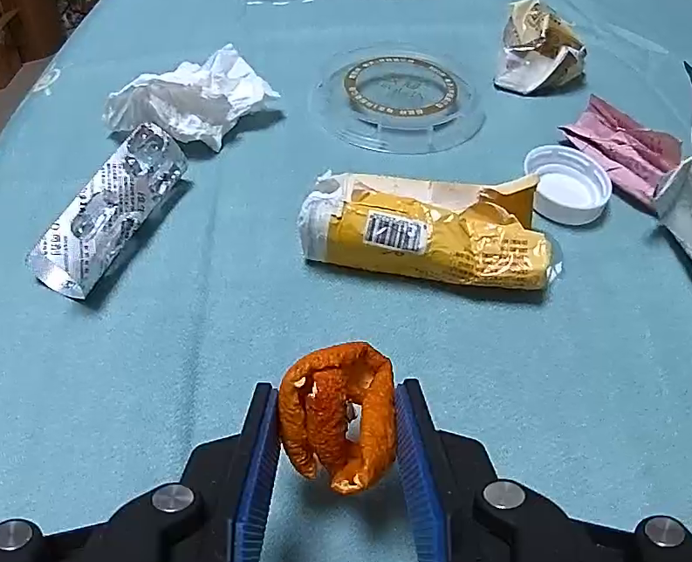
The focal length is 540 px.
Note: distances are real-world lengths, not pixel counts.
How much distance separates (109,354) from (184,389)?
32 mm

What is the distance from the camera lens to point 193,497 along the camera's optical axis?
0.249 ft

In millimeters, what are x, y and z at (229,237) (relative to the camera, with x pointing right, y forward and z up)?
(-45, 206, 17)

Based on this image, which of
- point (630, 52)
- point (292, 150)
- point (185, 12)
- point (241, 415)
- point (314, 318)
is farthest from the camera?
point (185, 12)

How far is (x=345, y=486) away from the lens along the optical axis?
11.6 cm

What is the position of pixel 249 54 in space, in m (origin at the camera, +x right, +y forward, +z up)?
(-0.058, 0.297, 0.135)

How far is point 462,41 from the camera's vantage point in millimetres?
308

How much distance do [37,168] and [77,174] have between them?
0.092 feet

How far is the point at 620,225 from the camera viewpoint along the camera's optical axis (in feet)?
0.696

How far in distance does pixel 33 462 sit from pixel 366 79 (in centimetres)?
24.2

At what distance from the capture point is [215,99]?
0.228m

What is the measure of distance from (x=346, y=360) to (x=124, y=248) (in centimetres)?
12.5

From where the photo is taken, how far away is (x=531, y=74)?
268mm

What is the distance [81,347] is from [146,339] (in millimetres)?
25

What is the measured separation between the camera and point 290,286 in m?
0.192

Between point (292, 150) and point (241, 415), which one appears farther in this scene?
point (292, 150)

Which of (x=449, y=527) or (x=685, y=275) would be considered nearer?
(x=449, y=527)

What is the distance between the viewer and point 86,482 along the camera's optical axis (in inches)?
5.71

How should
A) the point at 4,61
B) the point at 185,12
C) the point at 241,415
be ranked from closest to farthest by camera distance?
1. the point at 241,415
2. the point at 185,12
3. the point at 4,61

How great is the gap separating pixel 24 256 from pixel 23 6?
2.188 metres

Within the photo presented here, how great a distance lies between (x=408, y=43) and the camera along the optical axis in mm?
305

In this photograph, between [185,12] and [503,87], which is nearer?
[503,87]

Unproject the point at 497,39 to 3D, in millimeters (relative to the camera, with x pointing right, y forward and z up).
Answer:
(99, 313, 155)
